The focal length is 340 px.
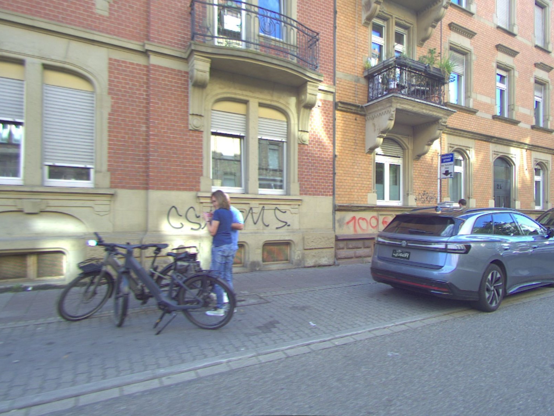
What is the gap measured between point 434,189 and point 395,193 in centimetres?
137

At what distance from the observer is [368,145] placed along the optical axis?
31.1 ft

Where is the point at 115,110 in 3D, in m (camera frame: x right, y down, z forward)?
(-3.09, -1.80, 6.75)

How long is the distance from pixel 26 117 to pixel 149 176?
2156 millimetres

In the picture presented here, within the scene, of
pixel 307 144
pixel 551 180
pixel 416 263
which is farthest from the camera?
pixel 551 180

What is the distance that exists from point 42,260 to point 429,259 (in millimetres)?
6717

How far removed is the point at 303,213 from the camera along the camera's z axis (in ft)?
28.0

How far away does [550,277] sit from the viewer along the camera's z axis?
639 cm

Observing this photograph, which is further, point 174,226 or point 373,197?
point 373,197

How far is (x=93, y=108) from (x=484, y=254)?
23.9ft

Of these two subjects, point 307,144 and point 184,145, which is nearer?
point 184,145

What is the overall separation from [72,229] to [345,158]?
646 centimetres

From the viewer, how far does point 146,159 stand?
687 cm

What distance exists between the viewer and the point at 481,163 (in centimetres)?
1234

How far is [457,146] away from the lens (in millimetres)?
11838

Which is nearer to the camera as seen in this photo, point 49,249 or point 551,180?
point 49,249

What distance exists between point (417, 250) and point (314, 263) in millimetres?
3754

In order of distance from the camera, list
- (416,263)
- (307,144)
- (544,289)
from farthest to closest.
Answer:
(307,144) > (544,289) > (416,263)

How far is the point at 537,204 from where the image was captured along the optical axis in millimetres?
14745

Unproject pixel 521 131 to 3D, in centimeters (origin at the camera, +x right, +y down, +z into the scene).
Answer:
(1015, -303, 1366)

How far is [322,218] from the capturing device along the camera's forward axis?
882 centimetres

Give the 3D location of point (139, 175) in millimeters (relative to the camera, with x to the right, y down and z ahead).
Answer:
(-2725, -606, 6918)

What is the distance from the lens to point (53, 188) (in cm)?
623
